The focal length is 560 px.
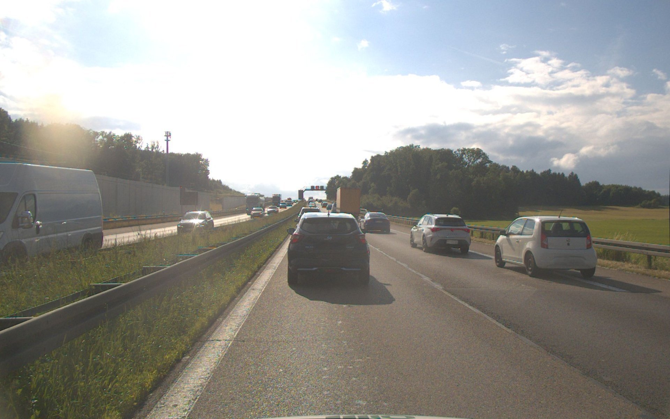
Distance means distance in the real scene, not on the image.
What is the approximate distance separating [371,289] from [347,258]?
782mm

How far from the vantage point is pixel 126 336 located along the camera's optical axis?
5346mm

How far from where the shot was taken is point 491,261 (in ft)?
59.5

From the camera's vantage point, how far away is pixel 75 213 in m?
15.5

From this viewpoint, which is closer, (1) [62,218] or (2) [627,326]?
(2) [627,326]

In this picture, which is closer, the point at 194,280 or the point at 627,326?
the point at 627,326

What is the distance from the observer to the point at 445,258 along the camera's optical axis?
18817 millimetres

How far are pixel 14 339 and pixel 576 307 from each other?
8.27 meters

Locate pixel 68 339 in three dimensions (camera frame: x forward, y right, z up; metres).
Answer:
(4.50, -2.17, -1.01)

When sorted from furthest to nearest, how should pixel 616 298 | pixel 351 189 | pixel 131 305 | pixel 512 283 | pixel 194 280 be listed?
pixel 351 189, pixel 512 283, pixel 616 298, pixel 194 280, pixel 131 305

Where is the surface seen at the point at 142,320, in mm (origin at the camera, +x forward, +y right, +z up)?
(6333, -2224, -1228)

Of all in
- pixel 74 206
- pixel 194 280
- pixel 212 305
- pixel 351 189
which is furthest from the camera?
pixel 351 189

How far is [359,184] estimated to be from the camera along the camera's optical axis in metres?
70.8

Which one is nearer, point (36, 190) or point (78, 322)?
point (78, 322)

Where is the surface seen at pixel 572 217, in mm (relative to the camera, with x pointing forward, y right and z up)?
(14197, 5840, -260)

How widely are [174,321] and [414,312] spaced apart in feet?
12.4

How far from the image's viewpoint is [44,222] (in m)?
13.9

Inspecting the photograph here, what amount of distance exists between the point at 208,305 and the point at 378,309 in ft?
8.57

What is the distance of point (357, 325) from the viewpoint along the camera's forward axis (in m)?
7.56

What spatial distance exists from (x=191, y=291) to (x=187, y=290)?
0.07 m

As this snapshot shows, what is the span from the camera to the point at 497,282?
12.8 meters

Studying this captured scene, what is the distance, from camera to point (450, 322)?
7.93m

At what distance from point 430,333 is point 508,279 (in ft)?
21.8
